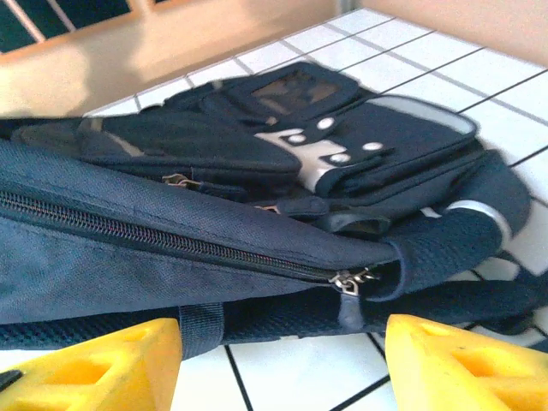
Which way, left or right, should the zip at (21, 207) be pushed, as seen from the camera, to bring it to the middle of the picture? -> Right.
In the camera image, if the gripper moves a little to the right, is it moving toward or away from the zipper teeth at (101, 226)? -> Away from.
If one arm comes in from the left edge of the photo and another from the right, which arm is nearer to the zip at (21, 207), left or right? -> Left.
